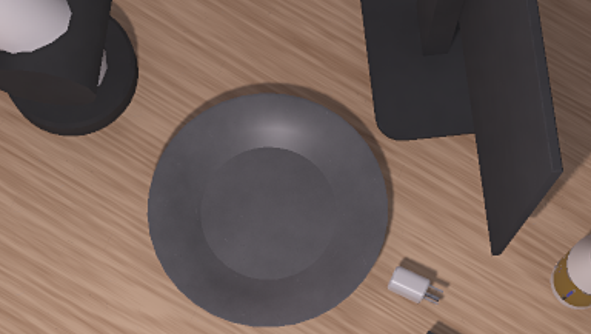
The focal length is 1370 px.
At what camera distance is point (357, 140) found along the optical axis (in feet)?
4.357

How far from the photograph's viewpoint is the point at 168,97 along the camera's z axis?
1365mm

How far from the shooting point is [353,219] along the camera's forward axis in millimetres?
1323

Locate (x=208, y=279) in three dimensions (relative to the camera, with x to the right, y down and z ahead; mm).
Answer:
(-83, 107, 1307)

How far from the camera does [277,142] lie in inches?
53.02

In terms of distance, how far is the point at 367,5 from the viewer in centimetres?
137.7

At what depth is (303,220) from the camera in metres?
1.329

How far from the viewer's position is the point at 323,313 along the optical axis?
1286 mm

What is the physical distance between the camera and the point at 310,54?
1.375m

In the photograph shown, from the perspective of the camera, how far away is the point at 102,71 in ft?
4.340
